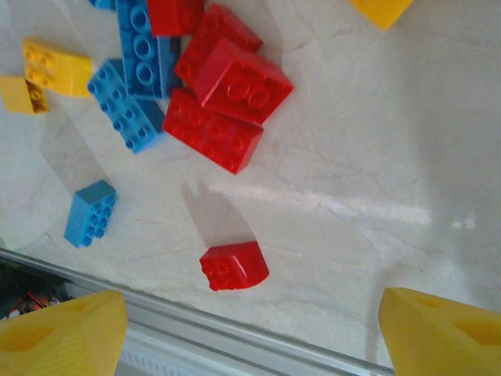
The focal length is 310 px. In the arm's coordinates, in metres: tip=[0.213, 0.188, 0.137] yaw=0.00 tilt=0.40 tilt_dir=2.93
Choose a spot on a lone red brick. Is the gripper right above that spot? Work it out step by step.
Lone red brick: pixel (233, 266)
Where the gripper would land: (324, 174)
Offset right in the picture ≈ -0.061 m
Offset up in the picture ≈ -0.078 m
Picture right, in the arm's axes = (cos(yaw), sin(yaw)) = (cos(0.00), sin(0.00)) = (1.000, 0.000)
Picture up, in the arm's axes = (-sin(yaw), cos(yaw)) = (0.000, 1.000)
Move = offset right × picture right + offset up × picture up = -0.061 × (1.000, 0.000) + (-0.078) × (0.000, 1.000) = (-0.061, -0.078) m
New position = tip + move = (0.213, 0.188) + (-0.061, -0.078) = (0.152, 0.110) m
Length of the move = √((-0.061)² + (-0.078)²) = 0.099 m
Lined up (within 0.02 m)? 0.099 ≥ 0.02, so no
